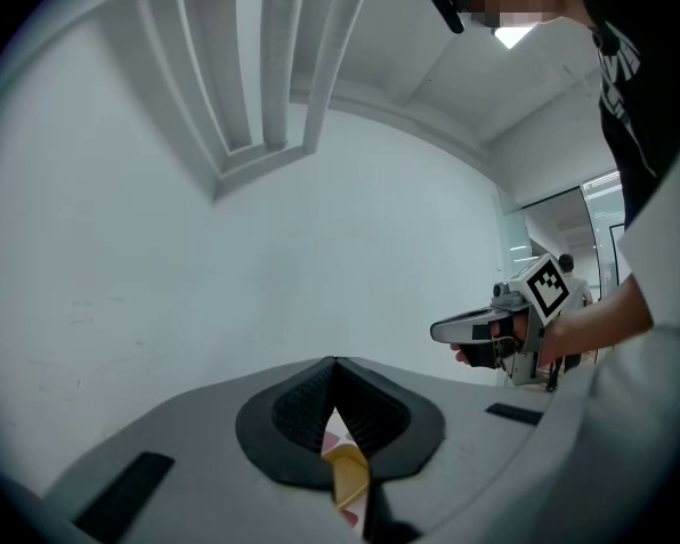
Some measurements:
> distance from camera to the surface at column 389, row 277?
99.4 centimeters from the camera.
> distance from camera to the surface at column 388, row 210?
105.4 centimeters from the camera.
> distance from camera to the surface at column 418, row 173?
118.3 centimeters from the camera.
> distance from camera to the surface at column 466, row 245?
122.7 centimeters from the camera.
> distance from camera to the surface at column 468, row 243?
123.9 centimeters from the camera.
> distance from camera to the surface at column 188, row 244?
60.5 centimeters from the camera.
> Let me know the depth of the surface at column 297, row 131.
96.3 centimeters or so.
